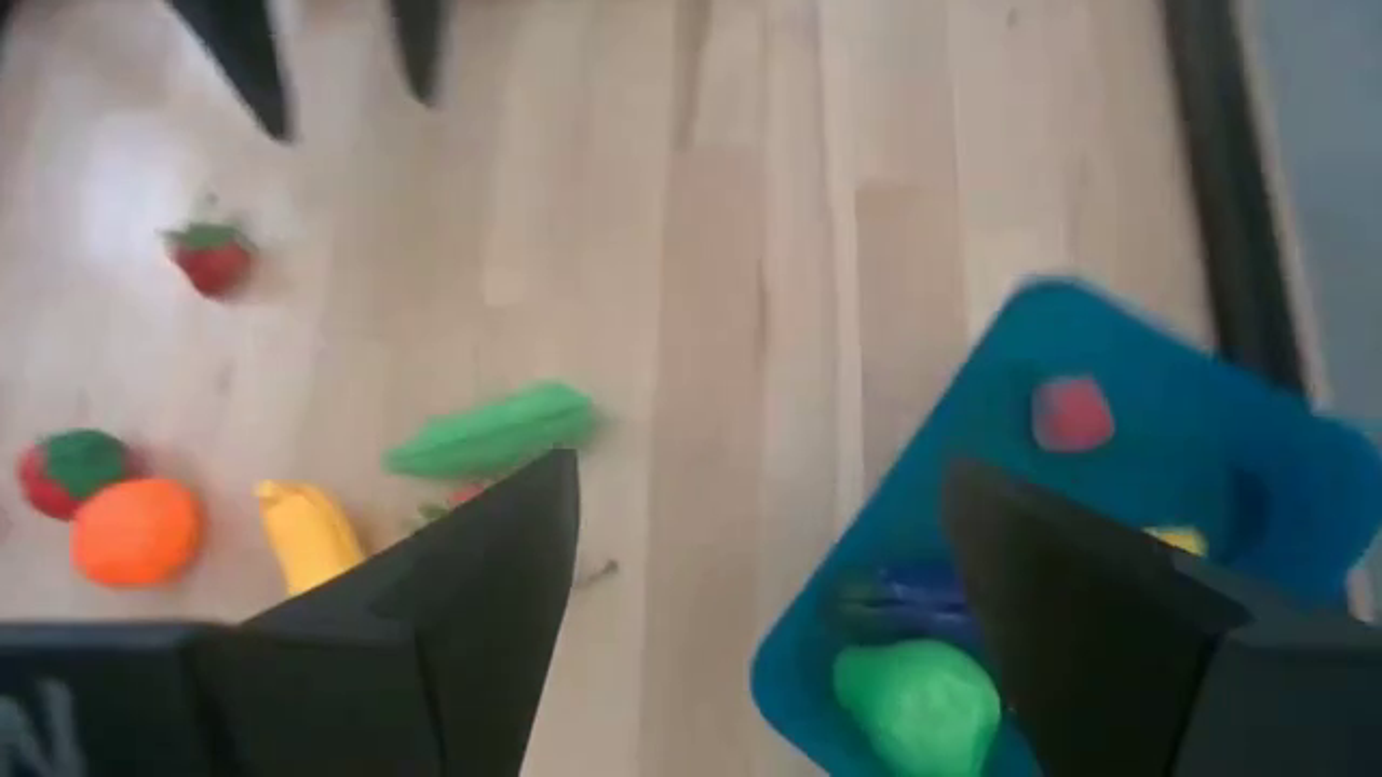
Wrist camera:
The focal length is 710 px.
Operator: To be at the red fruit at (x=212, y=251), must the green pear go farther from the camera or closer to it? Format: JSON
Robot: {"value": "farther"}
Operator: Which direction, right or left, would a robot push the red fruit at (x=212, y=251) to get it to the green pear? Format: JSON
Robot: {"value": "right"}
Operator: Take the green pear as the reference point: in the frame, is the red fruit at (x=212, y=251) up or down from it? Format: JSON
Robot: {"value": "up"}
Operator: Would a finger opening of 7.3cm be too small for the red fruit at (x=212, y=251)? Format: JSON
Robot: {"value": false}
